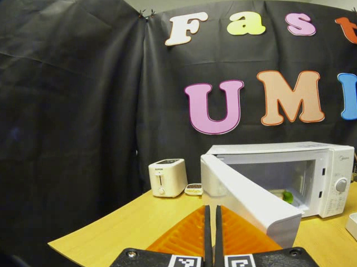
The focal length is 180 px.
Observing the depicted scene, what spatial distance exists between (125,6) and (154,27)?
0.938 ft

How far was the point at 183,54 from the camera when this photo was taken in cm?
91.6

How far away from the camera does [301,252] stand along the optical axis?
0.054 metres

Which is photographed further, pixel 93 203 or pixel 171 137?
pixel 171 137

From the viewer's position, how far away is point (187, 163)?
2.988ft

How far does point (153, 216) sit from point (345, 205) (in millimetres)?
613

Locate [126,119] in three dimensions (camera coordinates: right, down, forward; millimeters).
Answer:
(-276, -79, 907)

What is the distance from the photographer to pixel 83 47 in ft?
1.986

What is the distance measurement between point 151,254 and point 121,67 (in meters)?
0.969

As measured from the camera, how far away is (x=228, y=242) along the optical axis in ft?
0.284

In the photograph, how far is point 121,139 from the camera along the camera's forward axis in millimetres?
863

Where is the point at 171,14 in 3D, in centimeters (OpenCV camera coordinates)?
(-9.6, -96.0, 100.9)

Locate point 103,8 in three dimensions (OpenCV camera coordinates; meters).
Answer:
(-0.438, -0.719, 0.654)

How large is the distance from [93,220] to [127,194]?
286mm

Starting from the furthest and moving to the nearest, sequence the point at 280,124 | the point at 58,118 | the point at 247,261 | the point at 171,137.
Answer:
the point at 171,137 → the point at 280,124 → the point at 58,118 → the point at 247,261

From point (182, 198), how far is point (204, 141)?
13.17 inches

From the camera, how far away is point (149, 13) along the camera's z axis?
3.505 ft

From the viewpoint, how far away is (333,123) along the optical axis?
62.4 cm

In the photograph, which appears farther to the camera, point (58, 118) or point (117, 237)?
point (58, 118)

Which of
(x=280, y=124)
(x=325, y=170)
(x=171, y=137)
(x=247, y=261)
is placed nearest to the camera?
(x=247, y=261)

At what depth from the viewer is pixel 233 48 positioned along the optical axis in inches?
31.61

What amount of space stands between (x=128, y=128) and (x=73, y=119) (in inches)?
14.08

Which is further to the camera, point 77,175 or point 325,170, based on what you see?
point 77,175
